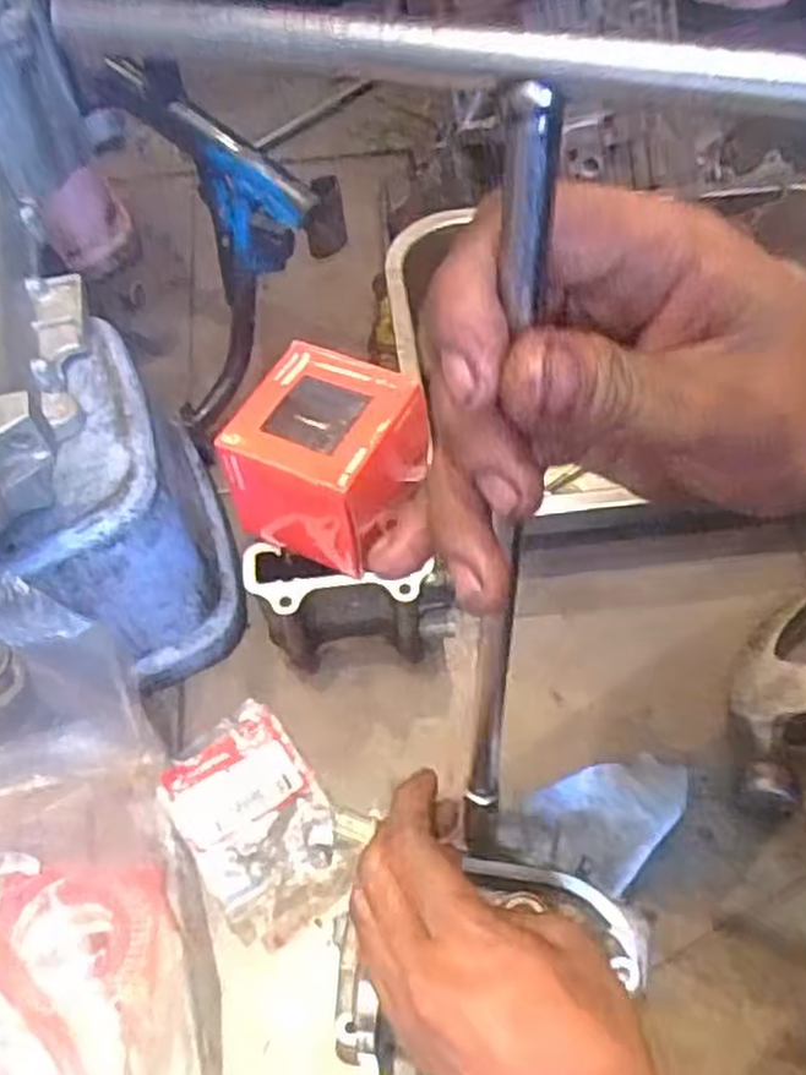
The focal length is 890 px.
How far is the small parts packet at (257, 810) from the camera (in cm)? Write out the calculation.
Edges: (203, 742), (314, 920)
Actual span: about 11.3 cm
Apparent span = sqrt((314 - 203)^2 + (920 - 742)^2) = 210 px
Depth = focal length * actual span / apparent span = 890 * 11.3 / 210 = 47.9 cm
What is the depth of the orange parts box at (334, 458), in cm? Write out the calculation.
Edges: (377, 365), (265, 541)
Actual span: about 10.8 cm
Apparent span = sqrt((377 - 265)^2 + (541 - 365)^2) = 209 px
Depth = focal length * actual span / apparent span = 890 * 10.8 / 209 = 46.0 cm
